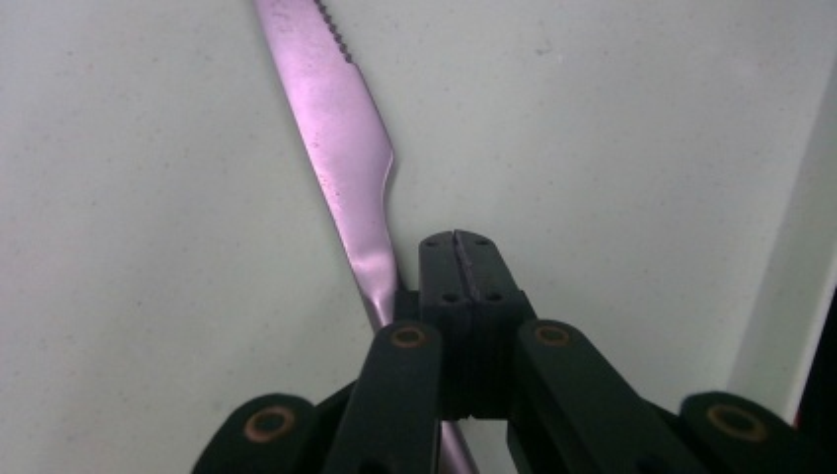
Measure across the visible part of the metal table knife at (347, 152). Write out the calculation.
Real span ~ 2.1 cm
Edges: (314, 165), (386, 138)
Span in pixels = sqrt((386 - 314)**2 + (165 - 138)**2) = 77 px
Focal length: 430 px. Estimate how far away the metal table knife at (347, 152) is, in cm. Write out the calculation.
Depth = focal length * real span / span in pixels = 430 * 2.1 / 77 = 11.7 cm
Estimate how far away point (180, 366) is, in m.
0.107
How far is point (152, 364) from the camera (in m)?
0.107
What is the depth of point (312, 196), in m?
0.115
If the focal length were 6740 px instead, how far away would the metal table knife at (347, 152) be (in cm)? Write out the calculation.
Depth = focal length * real span / span in pixels = 6740 * 2.1 / 77 = 183.8 cm
